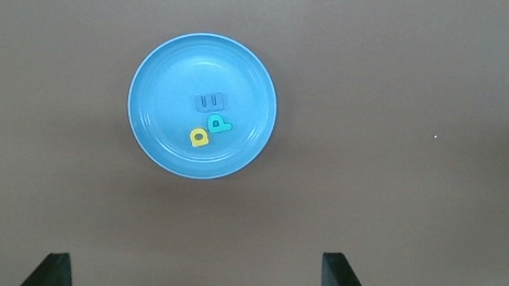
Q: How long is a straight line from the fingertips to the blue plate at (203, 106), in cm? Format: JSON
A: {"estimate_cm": 43}
